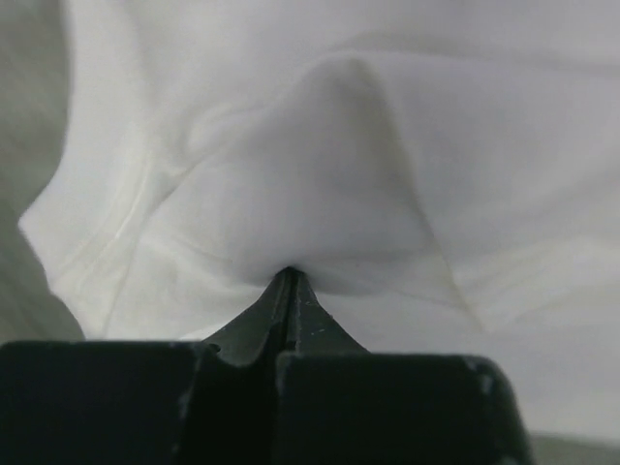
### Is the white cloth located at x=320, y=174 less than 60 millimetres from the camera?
no

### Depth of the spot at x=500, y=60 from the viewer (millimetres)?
approx. 109 millimetres

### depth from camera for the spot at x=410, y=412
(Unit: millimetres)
approx. 30 millimetres

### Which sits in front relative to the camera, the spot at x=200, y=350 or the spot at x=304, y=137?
the spot at x=200, y=350

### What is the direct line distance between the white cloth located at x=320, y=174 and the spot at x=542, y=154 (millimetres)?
approx. 73 millimetres

